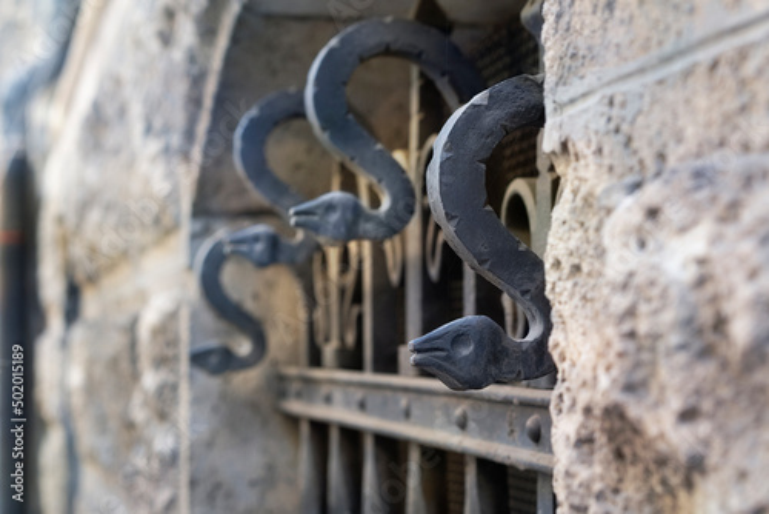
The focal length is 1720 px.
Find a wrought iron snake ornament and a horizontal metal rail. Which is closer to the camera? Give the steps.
Wrought iron snake ornament: at (486, 245), depth ≈ 153.1 cm
Horizontal metal rail: at (428, 414), depth ≈ 199.6 cm
Depths: 153.1 < 199.6
Closer to the camera: wrought iron snake ornament
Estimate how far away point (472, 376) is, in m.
1.482
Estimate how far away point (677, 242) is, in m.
1.212
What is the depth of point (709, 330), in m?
1.188
